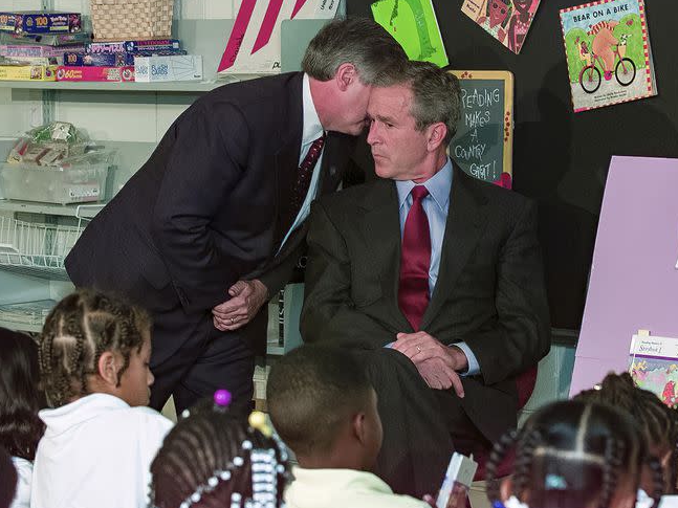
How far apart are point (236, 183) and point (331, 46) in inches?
16.9

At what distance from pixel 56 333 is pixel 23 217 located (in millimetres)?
4588

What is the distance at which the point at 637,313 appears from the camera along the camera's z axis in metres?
6.34

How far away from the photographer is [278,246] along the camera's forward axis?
21.0ft

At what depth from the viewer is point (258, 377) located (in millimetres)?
8202

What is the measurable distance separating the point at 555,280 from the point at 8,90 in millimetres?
2754

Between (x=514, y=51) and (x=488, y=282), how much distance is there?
1134mm

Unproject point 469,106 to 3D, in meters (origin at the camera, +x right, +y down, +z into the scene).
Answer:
(0.41, -0.47, 7.16)

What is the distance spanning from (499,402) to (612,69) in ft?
4.44

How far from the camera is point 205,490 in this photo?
3.00 m

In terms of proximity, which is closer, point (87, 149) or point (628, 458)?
point (628, 458)

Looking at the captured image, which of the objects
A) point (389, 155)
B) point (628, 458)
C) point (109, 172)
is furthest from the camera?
point (109, 172)

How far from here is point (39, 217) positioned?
8887mm

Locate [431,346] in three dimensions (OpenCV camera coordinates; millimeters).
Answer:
(236, 236, 5798)

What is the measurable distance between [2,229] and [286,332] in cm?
195

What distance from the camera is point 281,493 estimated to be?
3.16 m

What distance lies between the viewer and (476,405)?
585 centimetres

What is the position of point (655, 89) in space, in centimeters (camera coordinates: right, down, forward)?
(94, -49, 673)

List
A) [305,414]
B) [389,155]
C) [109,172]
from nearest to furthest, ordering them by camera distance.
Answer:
[305,414], [389,155], [109,172]

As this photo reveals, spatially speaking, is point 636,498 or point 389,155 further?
point 389,155

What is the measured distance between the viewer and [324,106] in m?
5.92

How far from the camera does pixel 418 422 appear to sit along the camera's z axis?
562 centimetres
